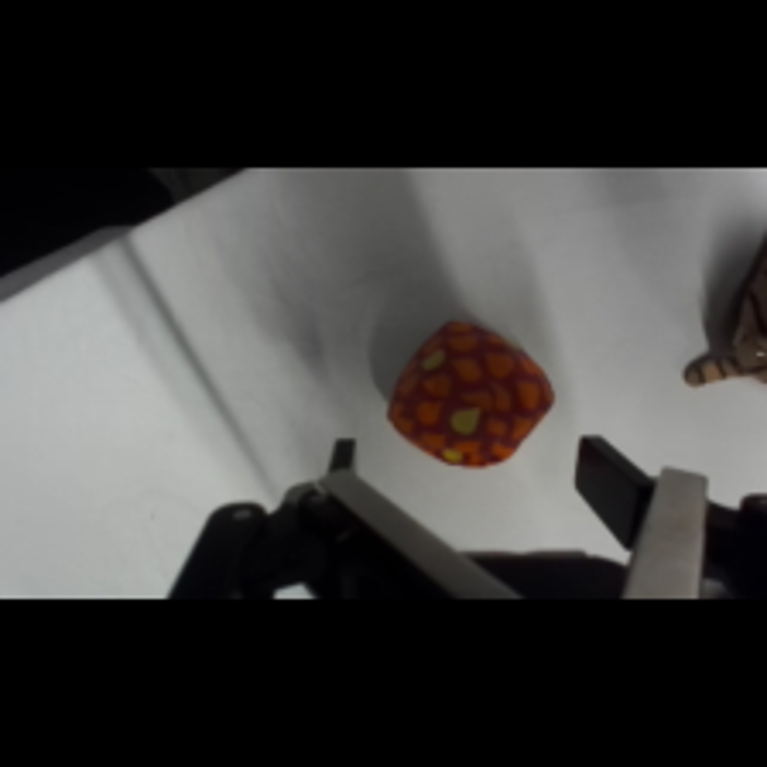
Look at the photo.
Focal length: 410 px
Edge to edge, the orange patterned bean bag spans 5.4 cm.
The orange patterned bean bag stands 5.8 cm high.
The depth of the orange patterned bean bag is 15.8 cm.
